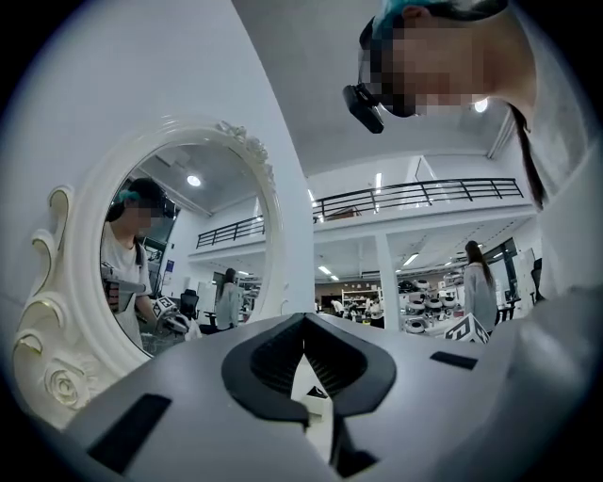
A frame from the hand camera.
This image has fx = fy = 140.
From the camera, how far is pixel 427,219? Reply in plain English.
The range from the camera to pixel 427,219 is 253.3 centimetres.

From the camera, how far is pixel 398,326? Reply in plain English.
The range from the camera to pixel 398,326 is 200.8 centimetres.

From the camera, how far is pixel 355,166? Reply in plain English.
The range from the camera to pixel 355,166 is 435.5 centimetres.

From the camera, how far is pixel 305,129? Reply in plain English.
The range from the camera to pixel 305,129 is 353.8 centimetres.

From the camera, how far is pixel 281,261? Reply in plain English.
The range from the camera to pixel 281,261 is 53.1 centimetres.

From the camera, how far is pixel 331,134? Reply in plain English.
The range from the camera to pixel 331,134 is 360.5 centimetres.

